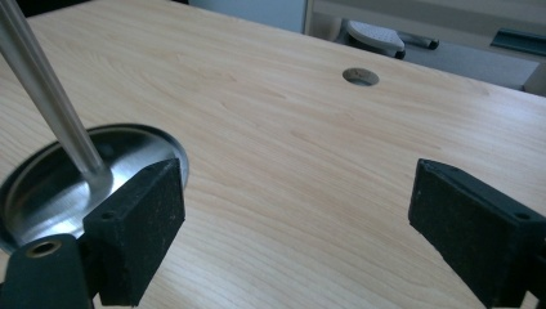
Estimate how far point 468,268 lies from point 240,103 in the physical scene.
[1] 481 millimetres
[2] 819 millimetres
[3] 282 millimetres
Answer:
[3] 282 millimetres
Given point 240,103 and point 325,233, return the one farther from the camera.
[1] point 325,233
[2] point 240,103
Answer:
[2] point 240,103
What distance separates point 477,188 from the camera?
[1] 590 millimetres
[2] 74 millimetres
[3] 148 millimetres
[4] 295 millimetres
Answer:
[2] 74 millimetres
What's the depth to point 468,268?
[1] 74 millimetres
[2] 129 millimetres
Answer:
[1] 74 millimetres
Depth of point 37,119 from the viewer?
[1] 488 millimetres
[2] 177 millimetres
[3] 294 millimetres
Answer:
[3] 294 millimetres
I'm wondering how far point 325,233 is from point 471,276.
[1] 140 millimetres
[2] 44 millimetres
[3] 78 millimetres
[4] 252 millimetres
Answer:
[1] 140 millimetres
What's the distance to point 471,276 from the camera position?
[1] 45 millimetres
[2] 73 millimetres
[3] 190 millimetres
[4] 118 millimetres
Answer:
[2] 73 millimetres
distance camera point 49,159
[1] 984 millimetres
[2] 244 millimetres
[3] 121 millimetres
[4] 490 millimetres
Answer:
[2] 244 millimetres
